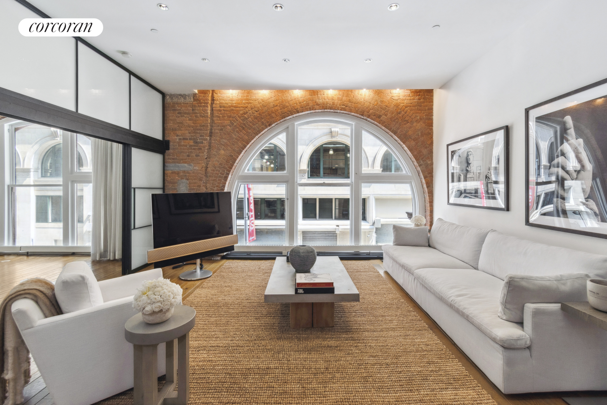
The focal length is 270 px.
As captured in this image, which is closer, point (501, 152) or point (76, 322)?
point (76, 322)

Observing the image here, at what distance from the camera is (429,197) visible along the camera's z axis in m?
4.79

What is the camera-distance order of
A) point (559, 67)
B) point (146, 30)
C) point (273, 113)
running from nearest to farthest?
point (559, 67) → point (146, 30) → point (273, 113)

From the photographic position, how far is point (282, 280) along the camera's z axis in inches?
104

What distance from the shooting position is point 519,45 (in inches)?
110

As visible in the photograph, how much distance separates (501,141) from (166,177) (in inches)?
199

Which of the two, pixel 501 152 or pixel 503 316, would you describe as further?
pixel 501 152

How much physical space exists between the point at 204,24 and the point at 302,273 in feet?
8.97

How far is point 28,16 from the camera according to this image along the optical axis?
2.38 meters

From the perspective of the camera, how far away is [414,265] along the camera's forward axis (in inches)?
116

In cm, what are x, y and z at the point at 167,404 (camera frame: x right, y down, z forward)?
(-79, 116, 153)

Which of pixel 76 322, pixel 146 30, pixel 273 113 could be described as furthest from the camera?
pixel 273 113

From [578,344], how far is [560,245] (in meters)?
1.08

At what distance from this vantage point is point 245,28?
280 cm

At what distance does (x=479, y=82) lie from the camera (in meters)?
3.47

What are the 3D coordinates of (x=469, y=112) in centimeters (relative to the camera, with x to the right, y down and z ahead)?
(232, -125, 371)

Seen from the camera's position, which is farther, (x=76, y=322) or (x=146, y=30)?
(x=146, y=30)

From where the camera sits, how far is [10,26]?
7.20ft

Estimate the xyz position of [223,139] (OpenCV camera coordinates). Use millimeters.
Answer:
(-1440, -1135, 4758)

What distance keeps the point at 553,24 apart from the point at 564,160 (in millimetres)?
1261

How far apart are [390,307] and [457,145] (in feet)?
8.65

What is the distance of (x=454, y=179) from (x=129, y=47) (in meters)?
4.68

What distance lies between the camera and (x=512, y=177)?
2.93 metres
